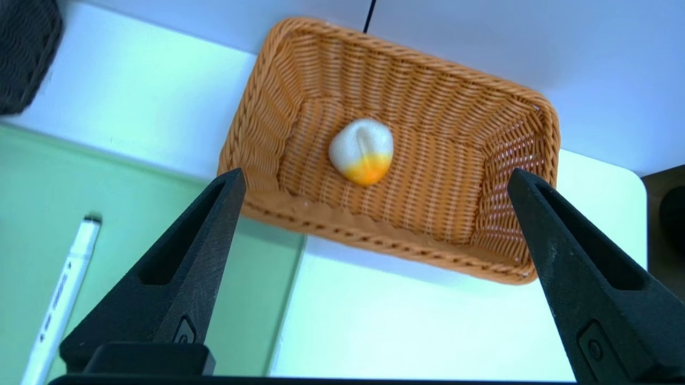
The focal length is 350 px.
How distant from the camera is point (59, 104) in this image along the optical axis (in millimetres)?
366

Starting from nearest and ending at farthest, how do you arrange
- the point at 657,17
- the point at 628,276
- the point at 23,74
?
the point at 628,276 < the point at 657,17 < the point at 23,74

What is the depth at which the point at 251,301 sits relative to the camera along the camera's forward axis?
33.9 cm

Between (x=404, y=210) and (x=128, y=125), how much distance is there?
0.31 meters

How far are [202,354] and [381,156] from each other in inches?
12.02

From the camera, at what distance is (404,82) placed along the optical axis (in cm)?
36.3

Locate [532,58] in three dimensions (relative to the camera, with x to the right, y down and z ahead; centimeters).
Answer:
(17.5, -12.7, 32.2)

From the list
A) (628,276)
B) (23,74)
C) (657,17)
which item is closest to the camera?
(628,276)

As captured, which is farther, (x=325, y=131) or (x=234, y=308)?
(x=325, y=131)

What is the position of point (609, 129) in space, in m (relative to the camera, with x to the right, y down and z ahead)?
(0.301, -0.074, 0.391)

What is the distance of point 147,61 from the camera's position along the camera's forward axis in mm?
394

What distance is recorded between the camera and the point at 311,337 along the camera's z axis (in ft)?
1.11

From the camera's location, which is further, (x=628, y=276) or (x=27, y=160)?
(x=27, y=160)

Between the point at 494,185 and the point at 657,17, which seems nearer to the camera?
the point at 657,17

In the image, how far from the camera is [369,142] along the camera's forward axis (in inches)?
13.62

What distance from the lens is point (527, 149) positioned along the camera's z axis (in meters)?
0.35

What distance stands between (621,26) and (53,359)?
1.798 feet

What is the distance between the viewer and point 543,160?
333mm

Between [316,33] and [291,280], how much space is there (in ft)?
0.80

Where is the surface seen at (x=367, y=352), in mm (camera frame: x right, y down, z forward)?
(22, 157, 343)

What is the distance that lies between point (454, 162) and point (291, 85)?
0.20m

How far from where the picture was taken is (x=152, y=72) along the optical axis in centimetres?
39.2

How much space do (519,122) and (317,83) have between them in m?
0.22
